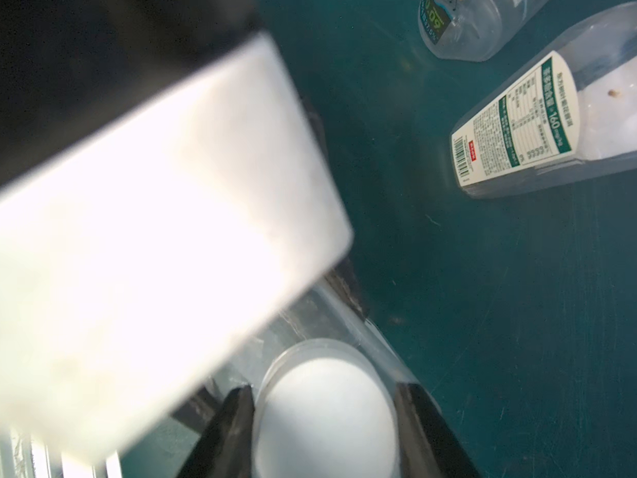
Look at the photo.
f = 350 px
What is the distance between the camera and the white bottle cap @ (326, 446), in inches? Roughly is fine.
Approximately 4 in.
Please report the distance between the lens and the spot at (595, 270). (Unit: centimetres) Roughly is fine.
I'd say 27 cm.
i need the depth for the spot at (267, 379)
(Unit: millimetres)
101 mm from the camera.
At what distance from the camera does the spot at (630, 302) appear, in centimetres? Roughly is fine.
Roughly 27 cm.
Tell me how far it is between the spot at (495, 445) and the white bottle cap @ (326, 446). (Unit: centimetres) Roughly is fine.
About 23 cm apart.
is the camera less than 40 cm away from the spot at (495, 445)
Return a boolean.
True
